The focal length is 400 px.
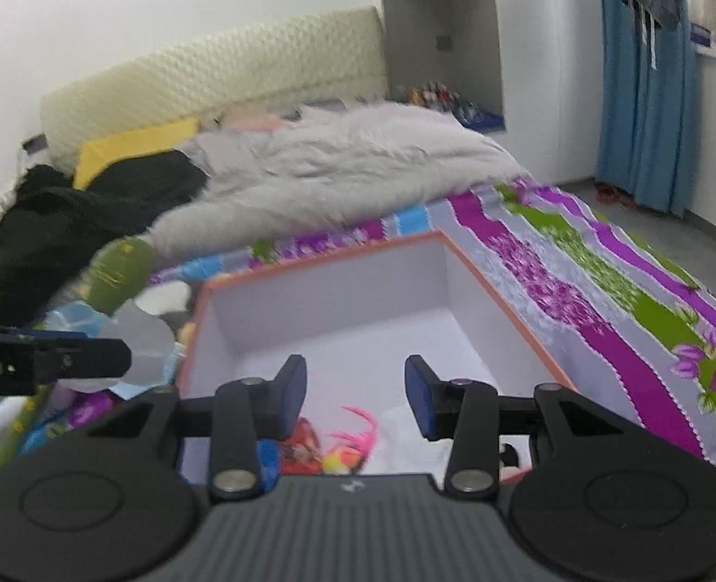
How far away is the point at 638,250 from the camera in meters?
0.589

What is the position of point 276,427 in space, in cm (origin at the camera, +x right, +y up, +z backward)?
(-1.9, -3.3, -9.2)

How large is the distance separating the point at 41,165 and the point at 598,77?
2.979 metres

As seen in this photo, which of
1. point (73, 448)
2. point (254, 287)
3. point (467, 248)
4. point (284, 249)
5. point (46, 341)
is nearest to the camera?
point (73, 448)

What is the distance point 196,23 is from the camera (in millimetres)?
1530

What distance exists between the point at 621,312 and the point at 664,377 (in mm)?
131

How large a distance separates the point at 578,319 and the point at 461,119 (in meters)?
1.490

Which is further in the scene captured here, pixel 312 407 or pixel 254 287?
pixel 254 287

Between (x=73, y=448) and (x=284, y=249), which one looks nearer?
(x=73, y=448)

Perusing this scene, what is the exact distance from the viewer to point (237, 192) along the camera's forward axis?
788mm

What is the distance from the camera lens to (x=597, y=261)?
1.892 ft

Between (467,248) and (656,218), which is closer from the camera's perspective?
(467,248)

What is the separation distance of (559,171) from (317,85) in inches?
53.91

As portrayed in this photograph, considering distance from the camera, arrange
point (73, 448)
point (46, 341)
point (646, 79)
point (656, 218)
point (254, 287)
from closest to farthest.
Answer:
point (73, 448) → point (46, 341) → point (254, 287) → point (646, 79) → point (656, 218)

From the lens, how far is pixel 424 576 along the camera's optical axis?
4.0 cm

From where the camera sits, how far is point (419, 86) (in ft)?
6.283

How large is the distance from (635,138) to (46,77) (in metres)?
3.151

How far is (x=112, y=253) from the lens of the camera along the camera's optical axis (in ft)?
1.618

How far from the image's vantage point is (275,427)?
0.092m

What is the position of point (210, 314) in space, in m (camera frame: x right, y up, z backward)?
(-0.176, -0.030, -0.461)

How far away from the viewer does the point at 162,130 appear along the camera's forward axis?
5.343 feet

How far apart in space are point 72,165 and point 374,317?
6.367 feet

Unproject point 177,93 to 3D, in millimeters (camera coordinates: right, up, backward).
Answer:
(-869, 938, -1632)
